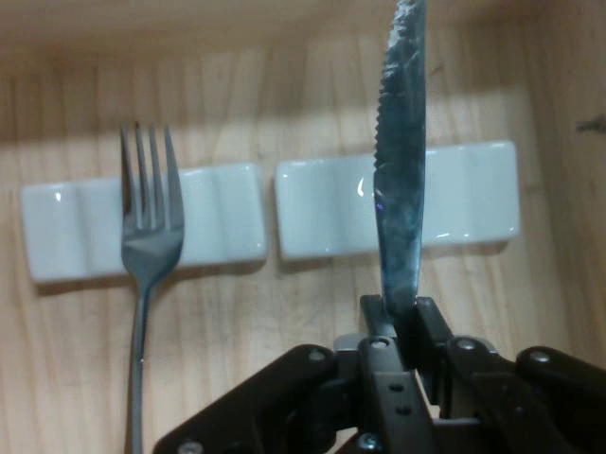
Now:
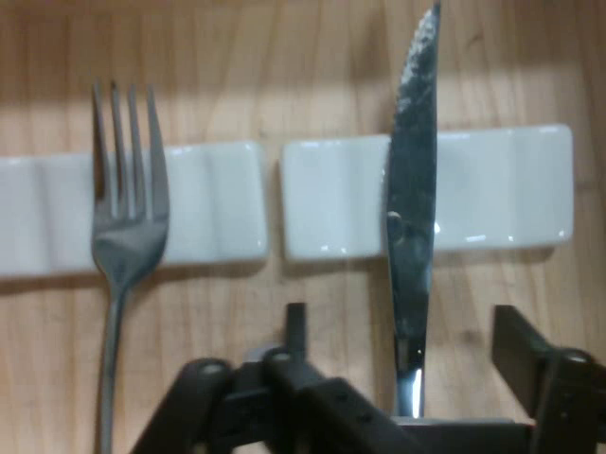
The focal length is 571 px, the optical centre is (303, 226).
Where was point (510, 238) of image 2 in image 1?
[466, 235]
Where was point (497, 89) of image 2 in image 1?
[456, 111]
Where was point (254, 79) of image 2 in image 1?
[251, 110]
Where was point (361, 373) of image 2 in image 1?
hidden
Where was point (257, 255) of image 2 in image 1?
[257, 256]
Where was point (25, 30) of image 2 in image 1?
[61, 77]
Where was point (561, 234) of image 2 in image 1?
[511, 230]
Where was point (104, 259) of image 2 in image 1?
[132, 263]
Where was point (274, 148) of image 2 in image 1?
[269, 167]
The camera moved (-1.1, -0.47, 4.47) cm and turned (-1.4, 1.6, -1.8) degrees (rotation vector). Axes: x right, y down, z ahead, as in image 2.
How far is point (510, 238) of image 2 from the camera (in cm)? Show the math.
Match in image 1: (466, 235)
Lens distortion: small
With the camera's turn undone = (466, 235) rotated by (1.4, -1.6, 1.8) degrees = (449, 226)
Parallax in x = 449 - 510 = -61 px
Pixels from centre = 449 - 303 = 146 px
Depth = (focal length * move right - pixels from centre * move ahead) / parallax = (571 * (-1.1) - 146 * 4.47) / (-61) = (-628.1 - 652.62) / (-61) = -1280.72 / (-61) = 21.0 cm
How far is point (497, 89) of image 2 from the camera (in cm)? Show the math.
Match in image 1: (456, 111)
Lens distortion: small
With the camera's turn undone = (456, 111) rotated by (1.4, -1.6, 1.8) degrees = (444, 102)
Parallax in x = 444 - 497 = -53 px
Pixels from centre = 444 - 303 = 141 px
Depth = (focal length * move right - pixels from centre * move ahead) / parallax = (571 * (-1.1) - 141 * 4.47) / (-53) = (-628.1 - 630.27) / (-53) = -1258.37 / (-53) = 23.7 cm
